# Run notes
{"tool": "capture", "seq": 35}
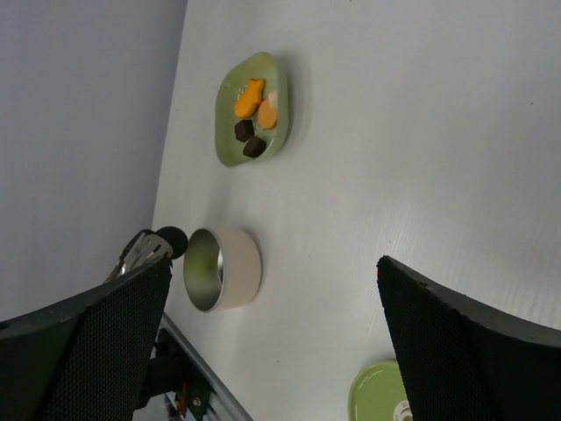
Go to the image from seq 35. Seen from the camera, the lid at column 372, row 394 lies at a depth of 325 mm.
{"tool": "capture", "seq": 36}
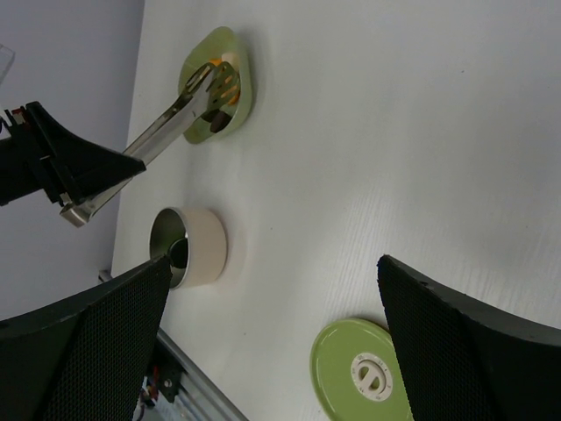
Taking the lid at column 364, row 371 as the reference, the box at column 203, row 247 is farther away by 128 mm.
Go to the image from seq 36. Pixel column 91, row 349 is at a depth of 90 mm.
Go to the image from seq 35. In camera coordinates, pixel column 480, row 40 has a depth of 278 mm.
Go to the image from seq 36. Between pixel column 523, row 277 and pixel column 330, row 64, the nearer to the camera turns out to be pixel column 523, row 277.
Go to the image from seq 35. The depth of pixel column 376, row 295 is 338 mm.
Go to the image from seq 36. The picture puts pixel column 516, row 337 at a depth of 61 mm.
